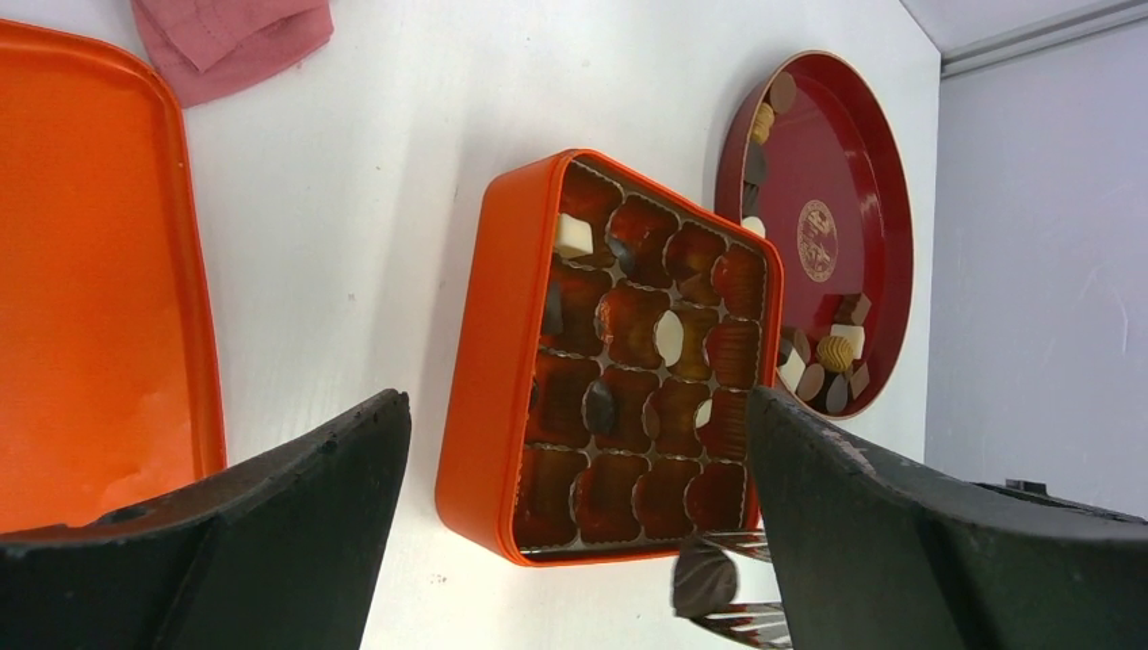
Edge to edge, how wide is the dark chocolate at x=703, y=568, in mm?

about 23 mm

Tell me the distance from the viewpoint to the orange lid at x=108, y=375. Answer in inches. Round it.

about 8 in

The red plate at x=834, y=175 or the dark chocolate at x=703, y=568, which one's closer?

the dark chocolate

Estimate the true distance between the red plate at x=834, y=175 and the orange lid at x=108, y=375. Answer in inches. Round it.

about 21 in

